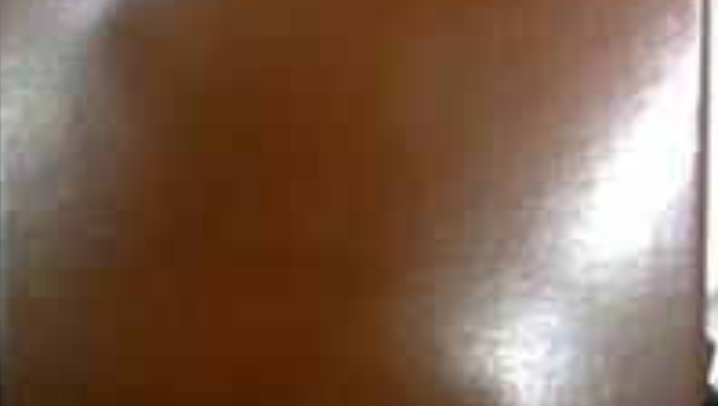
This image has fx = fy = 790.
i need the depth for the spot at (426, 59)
70 millimetres
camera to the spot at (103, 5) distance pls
65 millimetres
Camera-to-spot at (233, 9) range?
67 millimetres
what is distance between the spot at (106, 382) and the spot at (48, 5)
33 millimetres
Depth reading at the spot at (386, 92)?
69 millimetres
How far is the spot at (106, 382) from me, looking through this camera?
66 millimetres
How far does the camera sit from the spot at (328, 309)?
69 millimetres
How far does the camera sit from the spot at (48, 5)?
65 millimetres
